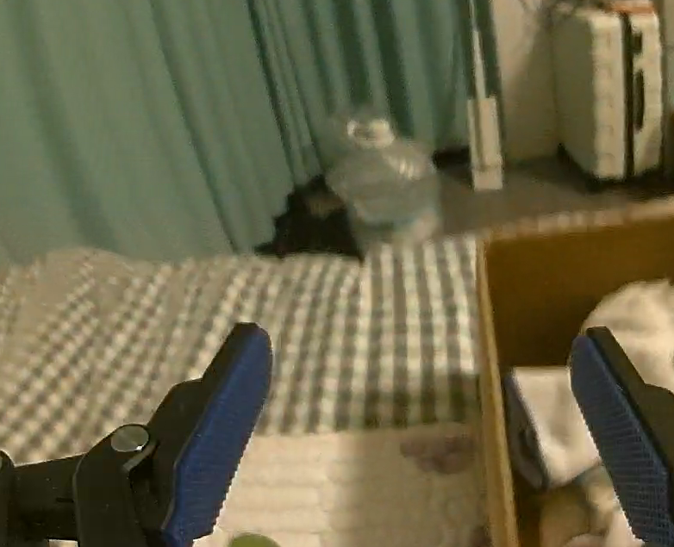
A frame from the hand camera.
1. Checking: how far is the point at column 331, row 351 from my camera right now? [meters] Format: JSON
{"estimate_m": 0.376}
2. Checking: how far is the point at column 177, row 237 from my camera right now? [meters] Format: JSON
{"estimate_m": 1.286}
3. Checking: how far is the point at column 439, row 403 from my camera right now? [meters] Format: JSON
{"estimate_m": 0.320}
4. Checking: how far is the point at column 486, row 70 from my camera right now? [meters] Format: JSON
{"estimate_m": 1.890}
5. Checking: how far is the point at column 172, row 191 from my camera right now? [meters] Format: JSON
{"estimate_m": 1.272}
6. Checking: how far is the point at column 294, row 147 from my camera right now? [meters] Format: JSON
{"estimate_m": 2.126}
